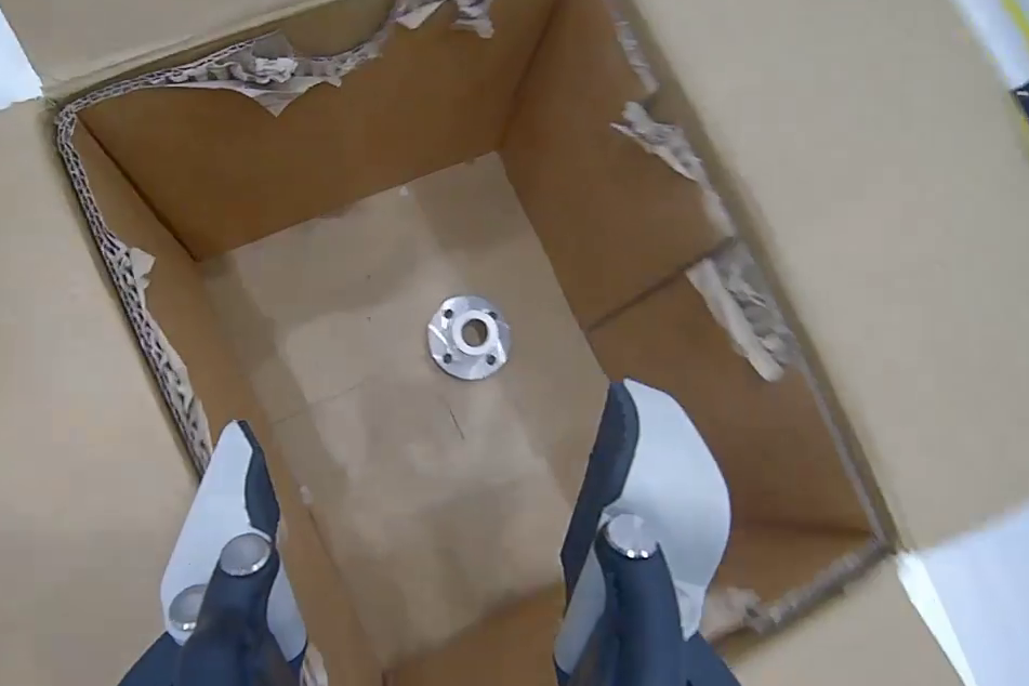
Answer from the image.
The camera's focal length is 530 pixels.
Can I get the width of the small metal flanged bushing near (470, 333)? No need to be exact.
2 inches

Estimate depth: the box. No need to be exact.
8 inches

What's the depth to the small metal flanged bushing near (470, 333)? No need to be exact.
14 inches

